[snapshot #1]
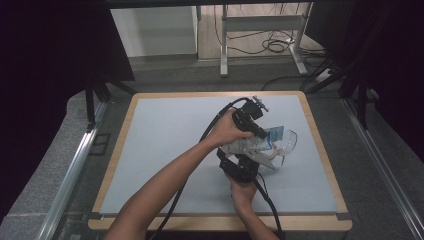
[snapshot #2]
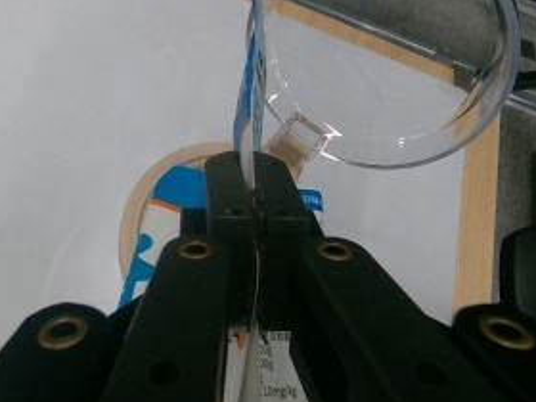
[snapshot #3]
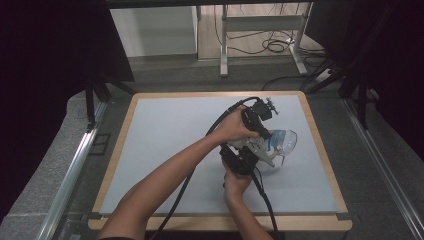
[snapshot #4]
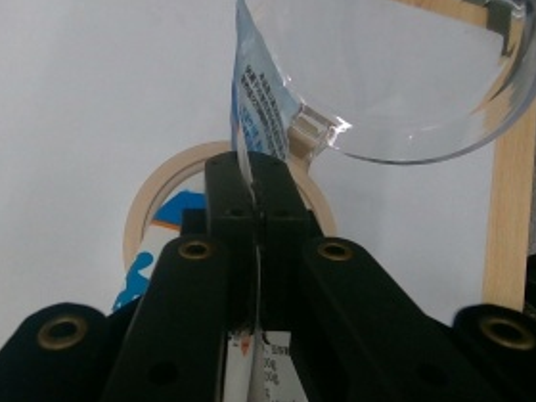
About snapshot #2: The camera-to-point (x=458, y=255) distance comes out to 0.31 m.
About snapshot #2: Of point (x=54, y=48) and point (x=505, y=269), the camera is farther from point (x=505, y=269).
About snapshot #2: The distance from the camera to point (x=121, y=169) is 0.25 m.
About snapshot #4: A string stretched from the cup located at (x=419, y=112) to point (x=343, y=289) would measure 0.25 m.
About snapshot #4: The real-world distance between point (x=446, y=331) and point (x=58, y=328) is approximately 0.06 m.
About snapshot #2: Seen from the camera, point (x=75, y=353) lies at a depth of 0.05 m.
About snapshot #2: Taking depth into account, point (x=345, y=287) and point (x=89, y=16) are 0.28 m apart.
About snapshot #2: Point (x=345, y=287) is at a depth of 0.07 m.
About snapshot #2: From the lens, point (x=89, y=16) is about 0.27 m away.
